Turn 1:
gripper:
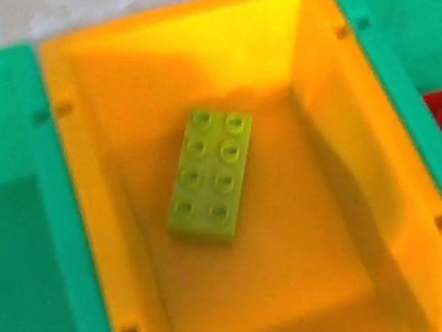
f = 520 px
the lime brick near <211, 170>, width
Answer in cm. Approximately 3.1 centimeters.
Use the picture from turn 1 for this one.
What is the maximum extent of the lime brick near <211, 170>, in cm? Approximately 6.5 centimeters.
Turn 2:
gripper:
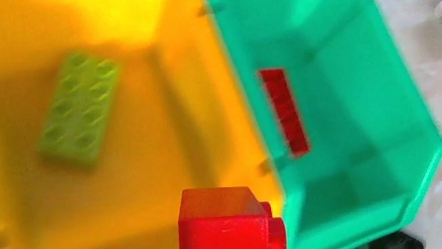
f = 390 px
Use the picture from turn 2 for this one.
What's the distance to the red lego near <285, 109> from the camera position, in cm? Approximately 26.9 centimeters.
